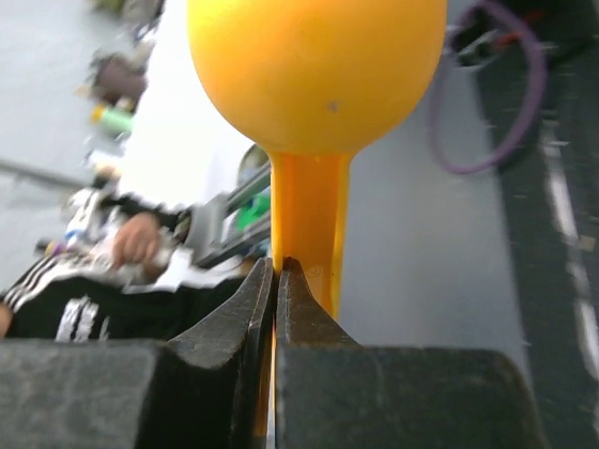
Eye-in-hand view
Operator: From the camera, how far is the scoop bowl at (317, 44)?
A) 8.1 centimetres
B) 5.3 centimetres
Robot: A
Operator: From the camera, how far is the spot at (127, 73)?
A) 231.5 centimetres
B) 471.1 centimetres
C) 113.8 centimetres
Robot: A
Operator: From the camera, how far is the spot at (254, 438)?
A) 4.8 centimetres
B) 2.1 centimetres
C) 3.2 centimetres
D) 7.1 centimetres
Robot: D
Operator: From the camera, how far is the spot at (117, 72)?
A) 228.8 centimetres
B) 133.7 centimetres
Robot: A
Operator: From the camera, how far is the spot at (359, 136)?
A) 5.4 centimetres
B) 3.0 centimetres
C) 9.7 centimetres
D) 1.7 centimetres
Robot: C
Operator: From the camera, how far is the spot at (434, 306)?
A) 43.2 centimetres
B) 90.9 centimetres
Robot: A
